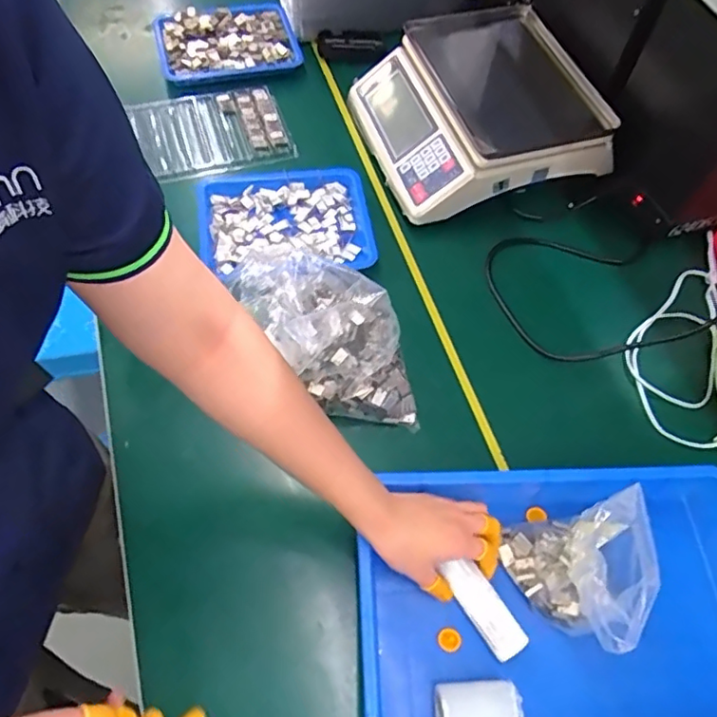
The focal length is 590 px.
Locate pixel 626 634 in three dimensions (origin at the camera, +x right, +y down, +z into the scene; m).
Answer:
(0.207, 0.214, 0.460)

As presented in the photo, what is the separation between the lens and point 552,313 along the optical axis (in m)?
0.750

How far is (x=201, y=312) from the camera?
1.301 feet

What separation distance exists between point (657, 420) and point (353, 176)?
0.494 m

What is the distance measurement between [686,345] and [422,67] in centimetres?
51.0

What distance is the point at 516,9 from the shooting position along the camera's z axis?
0.932 metres

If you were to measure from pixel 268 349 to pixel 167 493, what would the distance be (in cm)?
26.1

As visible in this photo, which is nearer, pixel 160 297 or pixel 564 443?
pixel 160 297

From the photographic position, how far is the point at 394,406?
2.127 ft

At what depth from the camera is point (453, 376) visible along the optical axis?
2.302ft

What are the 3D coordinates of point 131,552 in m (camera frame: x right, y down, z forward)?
(-0.222, 0.190, 0.579)

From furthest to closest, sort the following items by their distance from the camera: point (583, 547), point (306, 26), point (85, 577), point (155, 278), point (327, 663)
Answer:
point (306, 26) → point (85, 577) → point (327, 663) → point (583, 547) → point (155, 278)

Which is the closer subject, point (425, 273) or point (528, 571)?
point (528, 571)

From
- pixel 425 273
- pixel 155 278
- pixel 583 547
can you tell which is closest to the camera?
pixel 155 278

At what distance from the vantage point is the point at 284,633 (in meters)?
0.568

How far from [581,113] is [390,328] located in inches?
16.62

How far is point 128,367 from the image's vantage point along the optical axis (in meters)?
0.656

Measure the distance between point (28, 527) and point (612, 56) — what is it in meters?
0.847

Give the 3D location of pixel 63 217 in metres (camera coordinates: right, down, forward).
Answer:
(-0.141, -0.067, 0.280)

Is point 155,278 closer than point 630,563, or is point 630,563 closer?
point 155,278

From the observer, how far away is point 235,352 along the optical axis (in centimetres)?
42.1

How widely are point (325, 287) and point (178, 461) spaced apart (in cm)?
25.4

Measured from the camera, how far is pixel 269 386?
0.448m
